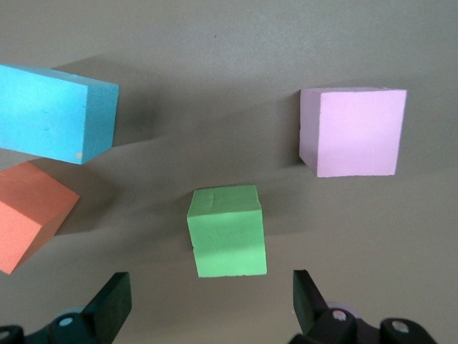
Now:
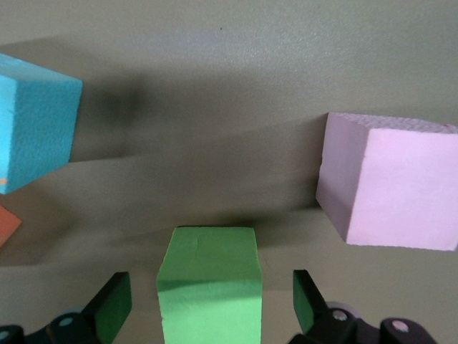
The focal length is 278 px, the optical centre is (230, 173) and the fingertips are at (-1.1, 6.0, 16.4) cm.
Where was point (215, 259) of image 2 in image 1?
[227, 204]
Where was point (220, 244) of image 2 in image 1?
[230, 195]
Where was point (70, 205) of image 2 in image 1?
[114, 180]
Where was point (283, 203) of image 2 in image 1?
[275, 163]
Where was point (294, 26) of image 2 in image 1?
[268, 29]
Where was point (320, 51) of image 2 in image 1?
[289, 44]
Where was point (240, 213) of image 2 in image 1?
[243, 174]
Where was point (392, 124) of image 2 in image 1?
[341, 90]
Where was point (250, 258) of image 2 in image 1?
[253, 200]
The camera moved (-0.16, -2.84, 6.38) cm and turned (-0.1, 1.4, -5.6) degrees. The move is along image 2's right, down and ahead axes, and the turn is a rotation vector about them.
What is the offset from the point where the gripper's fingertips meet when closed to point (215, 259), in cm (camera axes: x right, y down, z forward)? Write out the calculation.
Match in image 1: (227, 204)
Lens distortion: small
With the camera's turn undone = (227, 204) rotated by (0.1, -1.4, 5.6) degrees = (217, 203)
Parallax in y = 203 - 259 = -56 px
Pixels from centre = 203 - 173 = 30 px
Depth = (focal length · move down - pixels from centre · move ahead) / parallax = (278 · (-2.84) - 30 · 6.38) / (-56) = (-789.52 - 191.4) / (-56) = -980.92 / (-56) = 17.5 cm
Right of the camera = (x - centre x) · depth / focal length = (215 - 230) · 17.5 / 278 = -0.9 cm
Down from the camera = (y - centre y) · depth / focal length = (259 - 173) · 17.5 / 278 = 5.4 cm
Offset = (right, down, depth) - fingertips = (-0.9, 5.4, 17.5) - (-1.1, 6.0, 16.4) = (0.2, -0.6, 1.1) cm
Is that point where the fingertips would close? maybe
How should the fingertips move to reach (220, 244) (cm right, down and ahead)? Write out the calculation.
Match in image 1: (230, 195)
Lens distortion: small
With the camera's turn undone = (230, 195) rotated by (0.1, -1.4, 5.6) degrees = (221, 194)
Parallax in y = 194 - 244 = -50 px
Pixels from centre = 194 - 173 = 21 px
Depth = (focal length · move down - pixels from centre · move ahead) / parallax = (278 · (-2.84) - 21 · 6.38) / (-50) = (-789.52 - 133.98) / (-50) = -923.5 / (-50) = 18.5 cm
Right of the camera = (x - centre x) · depth / focal length = (220 - 230) · 18.5 / 278 = -0.7 cm
Down from the camera = (y - centre y) · depth / focal length = (244 - 173) · 18.5 / 278 = 4.7 cm
Offset = (right, down, depth) - fingertips = (-0.7, 4.7, 18.5) - (-1.1, 6.0, 16.4) = (0.4, -1.3, 2.1) cm
Is that point where the fingertips would close? no
